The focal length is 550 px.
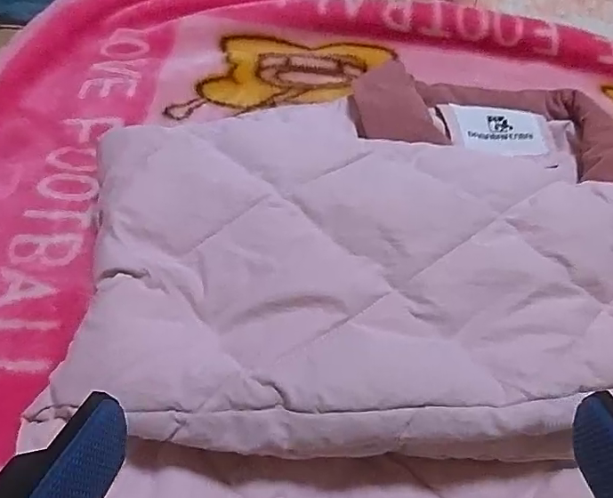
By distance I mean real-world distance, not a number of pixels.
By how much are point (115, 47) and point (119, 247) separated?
0.302 metres

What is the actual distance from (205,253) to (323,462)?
106 mm

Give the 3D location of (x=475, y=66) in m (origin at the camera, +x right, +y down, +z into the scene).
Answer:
(0.165, -0.182, 0.503)

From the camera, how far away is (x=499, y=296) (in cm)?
23.3

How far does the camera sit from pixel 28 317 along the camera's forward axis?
0.289m

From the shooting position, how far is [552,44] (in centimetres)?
51.8

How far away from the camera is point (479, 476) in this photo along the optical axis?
225 millimetres

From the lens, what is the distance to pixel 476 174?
28.2 cm

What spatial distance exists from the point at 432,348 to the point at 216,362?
86 millimetres

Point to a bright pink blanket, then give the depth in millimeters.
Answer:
(9,236), 326 millimeters

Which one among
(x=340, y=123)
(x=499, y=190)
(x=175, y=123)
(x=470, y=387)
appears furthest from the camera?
(x=175, y=123)

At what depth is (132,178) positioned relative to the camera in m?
0.271

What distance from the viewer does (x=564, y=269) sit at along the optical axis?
0.246m

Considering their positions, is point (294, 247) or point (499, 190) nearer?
point (294, 247)

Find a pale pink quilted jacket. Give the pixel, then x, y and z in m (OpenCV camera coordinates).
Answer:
(418, 307), at (0.048, 0.025, 0.230)

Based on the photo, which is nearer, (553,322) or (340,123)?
(553,322)

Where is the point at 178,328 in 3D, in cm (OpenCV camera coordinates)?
(-5.3, 3.2, 21.9)

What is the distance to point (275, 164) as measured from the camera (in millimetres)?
277

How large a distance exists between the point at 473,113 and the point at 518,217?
0.173m
